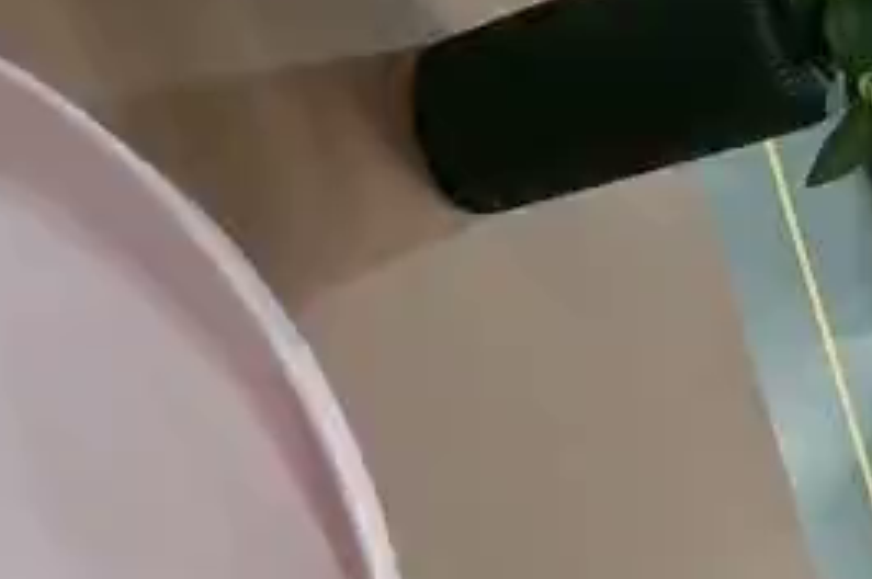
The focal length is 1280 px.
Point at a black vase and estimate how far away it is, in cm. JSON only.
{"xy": [689, 57], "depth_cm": 55.5}
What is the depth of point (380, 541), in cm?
15.0
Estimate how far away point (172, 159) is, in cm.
50.0
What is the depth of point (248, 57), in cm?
55.0
